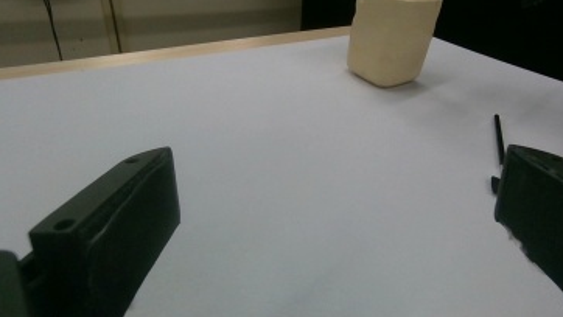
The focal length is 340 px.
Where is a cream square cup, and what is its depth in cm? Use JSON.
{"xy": [394, 24], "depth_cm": 38.3}
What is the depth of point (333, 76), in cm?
44.7
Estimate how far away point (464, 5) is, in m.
0.92
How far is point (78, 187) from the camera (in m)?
0.23
